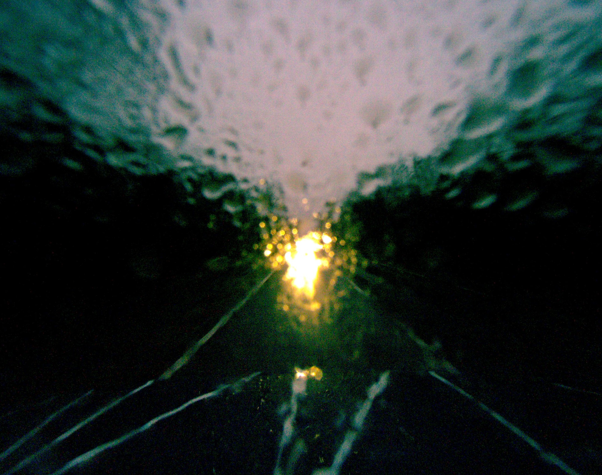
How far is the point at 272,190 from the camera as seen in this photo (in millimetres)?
54789

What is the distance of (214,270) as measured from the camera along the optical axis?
1740cm

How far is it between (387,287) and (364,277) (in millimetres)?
2578

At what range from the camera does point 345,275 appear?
1186 cm

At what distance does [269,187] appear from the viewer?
55.4 metres

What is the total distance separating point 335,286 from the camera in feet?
29.6

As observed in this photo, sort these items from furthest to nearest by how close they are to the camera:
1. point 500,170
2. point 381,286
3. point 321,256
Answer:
point 321,256, point 500,170, point 381,286

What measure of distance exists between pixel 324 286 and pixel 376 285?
1.93 m

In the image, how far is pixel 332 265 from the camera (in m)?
16.7

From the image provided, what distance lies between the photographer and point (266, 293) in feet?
27.0

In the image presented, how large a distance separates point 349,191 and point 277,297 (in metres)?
58.9

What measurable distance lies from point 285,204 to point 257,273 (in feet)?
145

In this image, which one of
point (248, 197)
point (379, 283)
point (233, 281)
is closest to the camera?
point (379, 283)

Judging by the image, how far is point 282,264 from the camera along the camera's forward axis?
18.0m

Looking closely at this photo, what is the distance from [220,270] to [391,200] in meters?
30.2

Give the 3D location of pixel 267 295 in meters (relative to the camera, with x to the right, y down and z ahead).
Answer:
(-1.06, 1.83, 8.00)

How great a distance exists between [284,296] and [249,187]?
1999 inches

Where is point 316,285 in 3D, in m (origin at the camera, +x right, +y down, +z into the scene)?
(0.56, 1.82, 9.47)

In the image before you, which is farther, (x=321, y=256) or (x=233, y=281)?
(x=321, y=256)

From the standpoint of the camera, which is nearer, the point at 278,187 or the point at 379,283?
the point at 379,283

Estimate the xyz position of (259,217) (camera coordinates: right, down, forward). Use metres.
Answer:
(-8.14, -3.89, 49.62)

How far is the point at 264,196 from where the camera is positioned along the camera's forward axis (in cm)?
5490

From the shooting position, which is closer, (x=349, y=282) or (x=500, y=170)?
(x=349, y=282)
